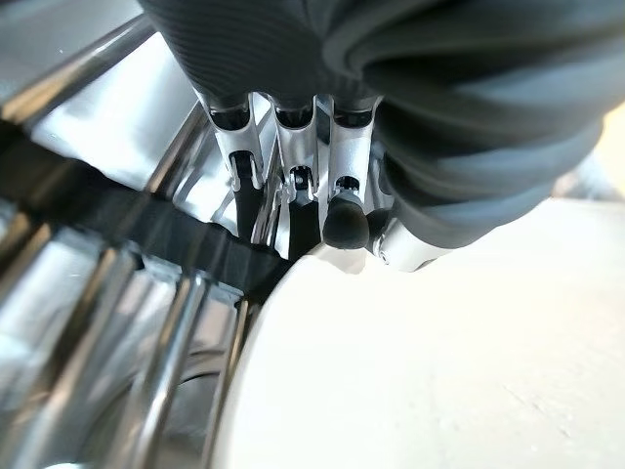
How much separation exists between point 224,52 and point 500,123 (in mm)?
55

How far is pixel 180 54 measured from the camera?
6.8 centimetres

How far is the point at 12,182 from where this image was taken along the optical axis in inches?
3.23

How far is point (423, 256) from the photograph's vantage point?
86 mm

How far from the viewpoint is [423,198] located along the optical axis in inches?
2.55

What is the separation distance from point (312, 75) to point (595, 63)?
0.049 meters

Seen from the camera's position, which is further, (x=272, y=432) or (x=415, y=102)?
(x=272, y=432)

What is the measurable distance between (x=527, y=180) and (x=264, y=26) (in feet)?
0.178

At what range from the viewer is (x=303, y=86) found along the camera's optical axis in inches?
2.81

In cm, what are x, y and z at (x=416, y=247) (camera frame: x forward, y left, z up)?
(8.3, -2.6, 0.1)

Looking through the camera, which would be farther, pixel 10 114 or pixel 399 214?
pixel 10 114

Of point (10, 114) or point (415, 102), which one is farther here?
point (10, 114)

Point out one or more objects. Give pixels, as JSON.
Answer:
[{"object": "plate", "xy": [439, 371]}]

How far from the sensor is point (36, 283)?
0.096m

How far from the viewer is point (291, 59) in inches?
2.48

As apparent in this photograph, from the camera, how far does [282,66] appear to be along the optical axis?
66mm

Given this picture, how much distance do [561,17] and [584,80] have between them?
0.035 feet

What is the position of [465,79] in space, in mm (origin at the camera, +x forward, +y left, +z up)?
(44, -21, 25)
